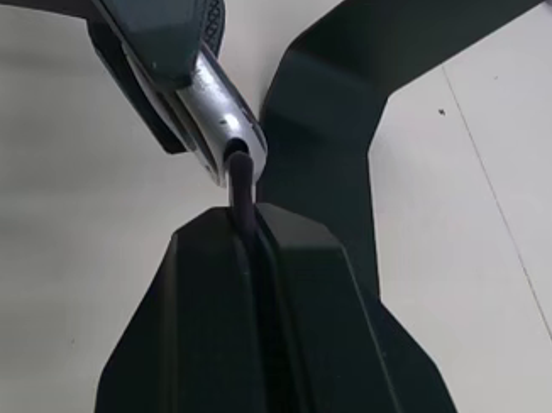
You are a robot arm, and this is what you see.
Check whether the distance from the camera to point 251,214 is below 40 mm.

no

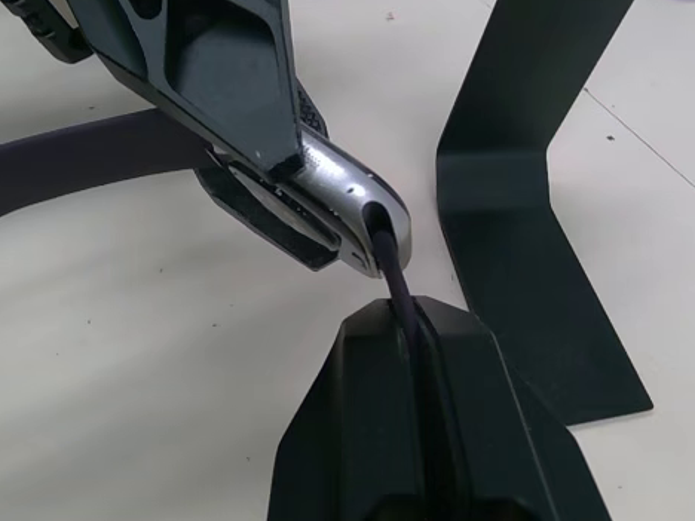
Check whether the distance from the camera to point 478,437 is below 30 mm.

no

